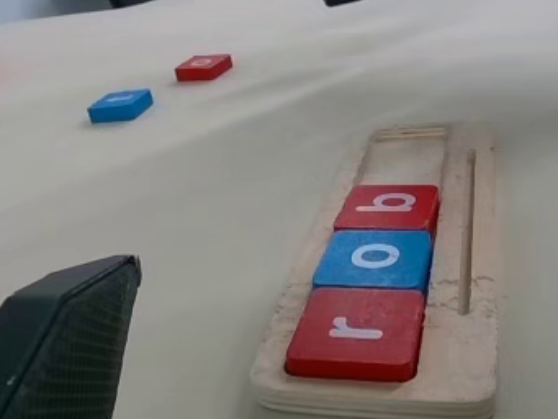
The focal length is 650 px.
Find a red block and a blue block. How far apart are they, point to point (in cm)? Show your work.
Red block: at (357, 333), depth: about 15.1 cm
Blue block: at (362, 259), depth: about 17.7 cm
Offset in the image plane: about 1.7 cm
Depth offset = 17.7 - 15.1 = 2.6 cm
Total distance = sqrt(offset in the image plane^2 + depth offset^2) = sqrt(1.7^2 + 2.6^2) = 3.1 cm
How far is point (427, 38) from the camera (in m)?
0.403
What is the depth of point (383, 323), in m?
0.153
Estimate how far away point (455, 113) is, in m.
0.286
